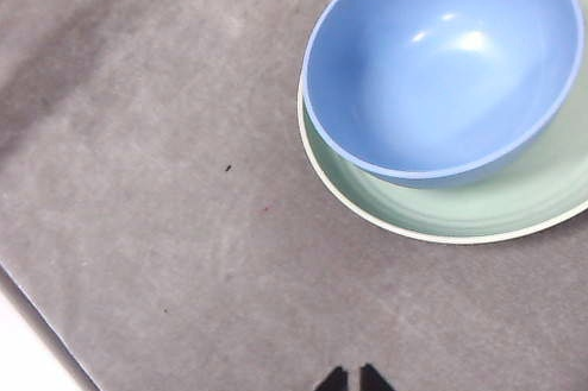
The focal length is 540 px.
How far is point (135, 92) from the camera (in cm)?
39.2
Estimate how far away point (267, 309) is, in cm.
30.9
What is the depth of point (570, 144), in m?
0.29
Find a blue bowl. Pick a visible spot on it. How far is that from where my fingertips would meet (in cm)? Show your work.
Where the fingertips would meet: pixel (355, 383), depth ≈ 12.3 cm
Blue bowl: pixel (435, 73), depth ≈ 31.5 cm
Ahead = object depth - fingertip depth = 31.5 - 12.3 = 19.2 cm
Right of the fingertips ≈ 4.8 cm
Down from the fingertips ≈ -13.7 cm
Distance = √(ahead² + right² + down²) = √(19.2² + 4.8² + (-13.7)²) = 24.1 cm
